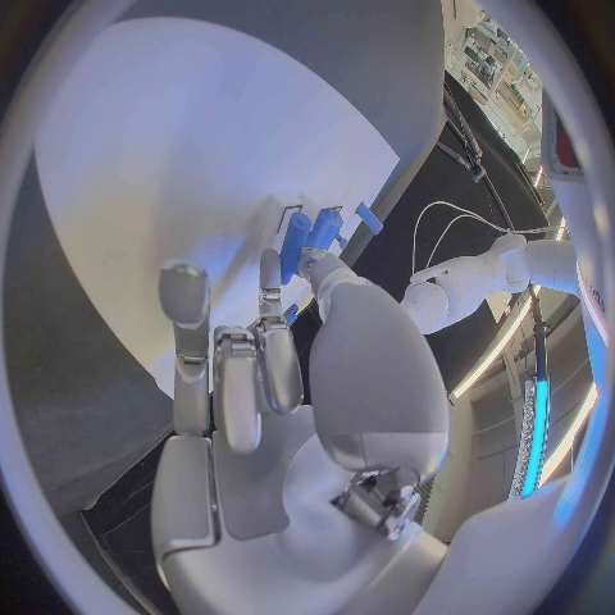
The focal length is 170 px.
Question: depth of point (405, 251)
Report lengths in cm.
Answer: 63.0 cm

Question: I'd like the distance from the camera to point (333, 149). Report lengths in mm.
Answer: 106 mm

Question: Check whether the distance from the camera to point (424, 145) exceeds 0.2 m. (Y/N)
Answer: Y

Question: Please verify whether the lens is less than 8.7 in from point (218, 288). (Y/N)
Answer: Y

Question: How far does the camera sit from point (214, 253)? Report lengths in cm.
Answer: 9.4 cm

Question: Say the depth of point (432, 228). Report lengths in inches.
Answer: 21.0 in

